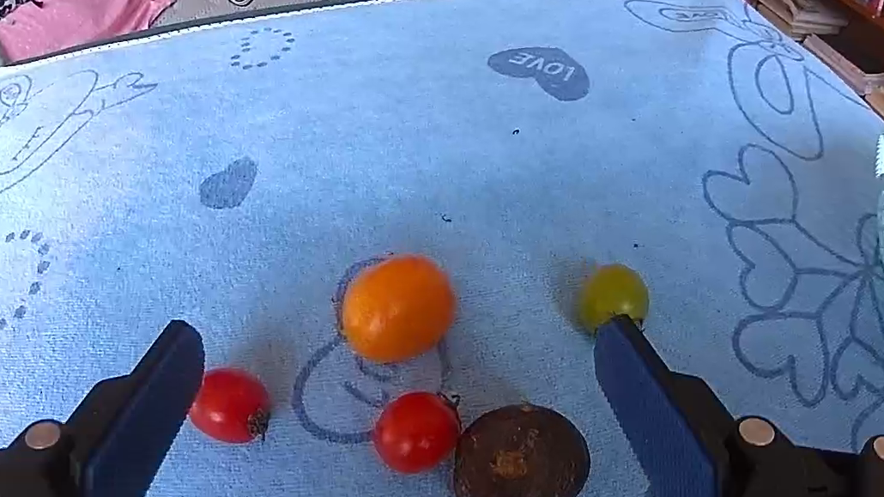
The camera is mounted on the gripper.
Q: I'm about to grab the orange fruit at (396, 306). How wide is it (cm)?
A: Around 4.1 centimeters.
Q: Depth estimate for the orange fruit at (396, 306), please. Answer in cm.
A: Around 17.5 centimeters.
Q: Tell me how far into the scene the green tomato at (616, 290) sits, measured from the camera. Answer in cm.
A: Around 18.2 centimeters.
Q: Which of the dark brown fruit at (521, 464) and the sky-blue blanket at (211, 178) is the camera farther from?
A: The sky-blue blanket.
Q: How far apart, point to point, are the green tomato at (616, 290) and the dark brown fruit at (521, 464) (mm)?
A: Around 77 millimeters.
